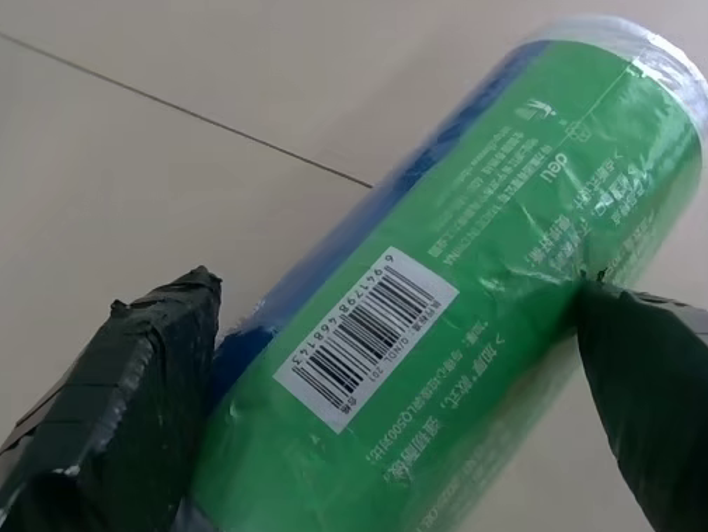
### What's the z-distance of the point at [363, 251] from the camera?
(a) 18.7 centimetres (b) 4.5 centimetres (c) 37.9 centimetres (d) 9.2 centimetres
(d) 9.2 centimetres

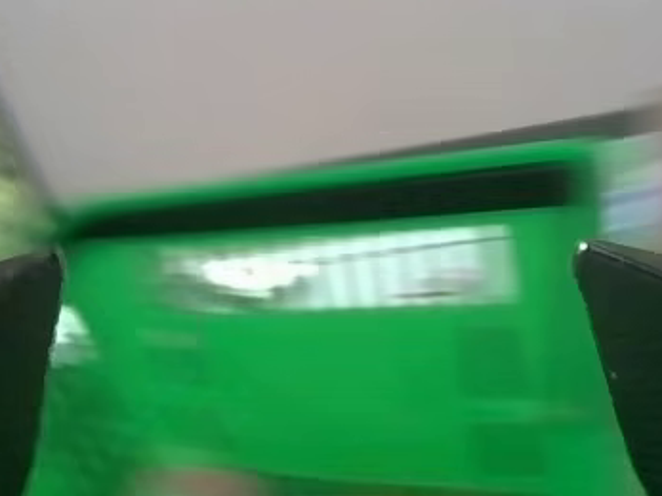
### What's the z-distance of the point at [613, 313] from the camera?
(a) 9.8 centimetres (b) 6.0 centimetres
(a) 9.8 centimetres

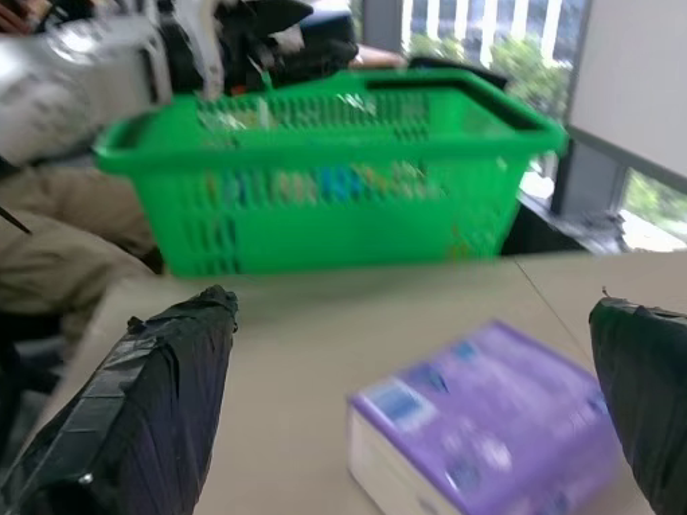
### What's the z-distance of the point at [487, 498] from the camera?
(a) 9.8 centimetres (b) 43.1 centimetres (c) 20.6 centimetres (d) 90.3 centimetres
(c) 20.6 centimetres

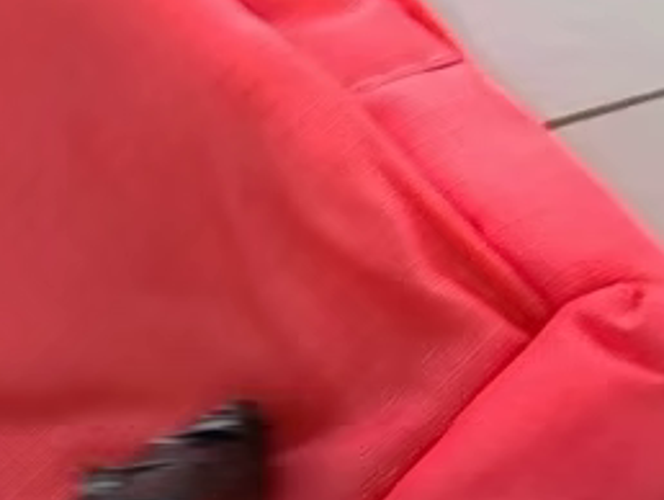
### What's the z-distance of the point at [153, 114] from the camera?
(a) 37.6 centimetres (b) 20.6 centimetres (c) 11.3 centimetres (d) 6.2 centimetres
(c) 11.3 centimetres

